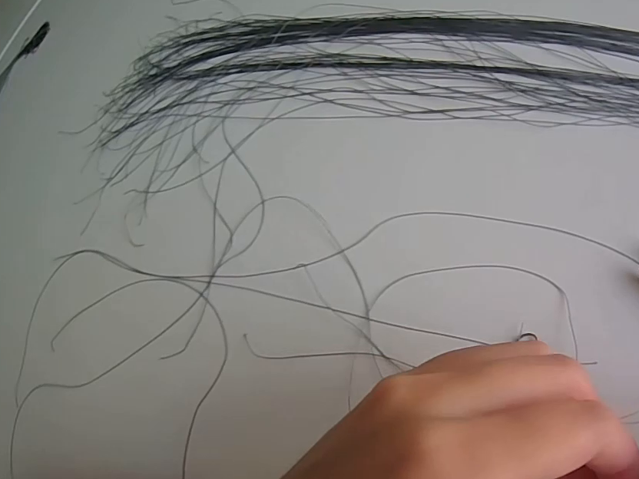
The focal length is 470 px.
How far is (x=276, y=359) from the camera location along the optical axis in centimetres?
20.0

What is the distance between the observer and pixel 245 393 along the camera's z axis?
20.0cm

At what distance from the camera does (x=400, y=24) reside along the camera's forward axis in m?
0.25

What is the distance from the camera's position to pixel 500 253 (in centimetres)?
18.5

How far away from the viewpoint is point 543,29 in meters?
0.22

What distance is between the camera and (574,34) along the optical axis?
21.8 cm

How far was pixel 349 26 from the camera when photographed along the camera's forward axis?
0.26 m

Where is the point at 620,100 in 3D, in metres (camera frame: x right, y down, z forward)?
(0.142, -0.077, 0.195)

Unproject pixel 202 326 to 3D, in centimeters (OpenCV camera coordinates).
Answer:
(-5.7, 3.8, 21.9)

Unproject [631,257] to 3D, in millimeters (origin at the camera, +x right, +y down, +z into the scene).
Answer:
(127, 4, 165)

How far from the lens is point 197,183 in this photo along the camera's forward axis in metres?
0.25

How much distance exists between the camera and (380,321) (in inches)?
7.50
